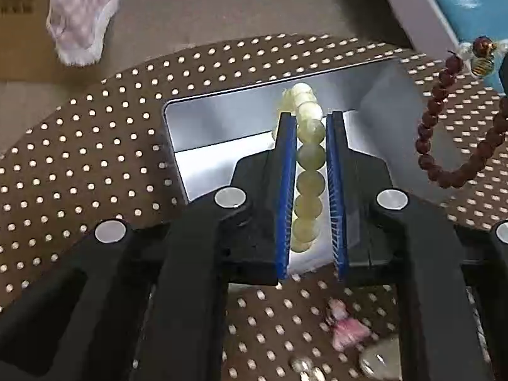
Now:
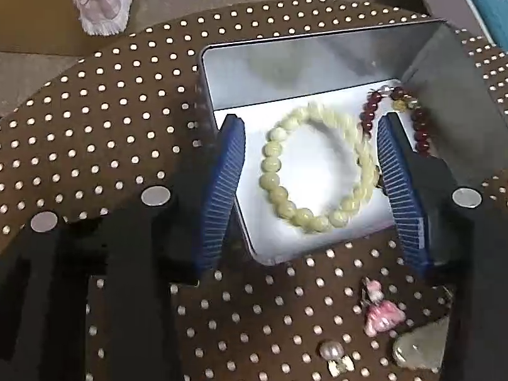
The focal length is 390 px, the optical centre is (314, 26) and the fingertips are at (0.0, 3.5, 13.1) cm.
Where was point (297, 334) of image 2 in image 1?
[270, 350]
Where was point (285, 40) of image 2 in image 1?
[237, 92]
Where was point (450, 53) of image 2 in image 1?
[400, 89]
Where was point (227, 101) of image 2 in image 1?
[193, 143]
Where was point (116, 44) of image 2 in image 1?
[90, 90]
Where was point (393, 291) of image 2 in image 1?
[357, 309]
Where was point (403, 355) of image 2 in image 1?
[370, 366]
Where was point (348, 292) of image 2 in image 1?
[314, 311]
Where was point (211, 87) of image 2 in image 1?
[172, 135]
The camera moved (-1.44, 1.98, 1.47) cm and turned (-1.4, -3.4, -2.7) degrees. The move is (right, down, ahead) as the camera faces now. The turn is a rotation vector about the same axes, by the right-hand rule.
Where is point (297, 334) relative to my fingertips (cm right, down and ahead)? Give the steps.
Same point in image 1: (270, 350)
Lens distortion: too large to triangulate
Depth by eye ≈ 14.8 cm
Right of the camera ≈ -0.8 cm
Down from the camera ≈ 15.2 cm
From the fingertips = (right, down, depth) − fingertips = (-0.8, 15.2, 14.8) − (0.0, 3.5, 13.1) = (-0.8, 11.7, 1.7) cm
Between the fingers? no
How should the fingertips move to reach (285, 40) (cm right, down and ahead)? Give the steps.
Same point in image 1: (237, 92)
Lens distortion: small
Corrected for the turn = (237, 92) rotated by (1.4, 3.4, 2.7) degrees = (258, 79)
Shift in y = 79 − 40 = 39 px
Pixels from centre = 79 − 26 = 53 px
Depth = (focal length × move down − pixels from centre × move ahead) / shift = (390 × 1.98 − 53 × 1.47) / 39 = (772.2 − 77.91) / 39 = 694.29 / 39 = 17.8 cm
Right of the camera = (x − centre x) × depth / focal length = (285 − 314) × 17.8 / 390 = -1.3 cm
Down from the camera = (y − centre y) × depth / focal length = (40 − 26) × 17.8 / 390 = 0.6 cm
From the fingertips = (right, down, depth) − fingertips = (-1.3, 0.6, 17.8) − (0.0, 3.5, 13.1) = (-1.3, -2.9, 4.7) cm
Between the fingers? no
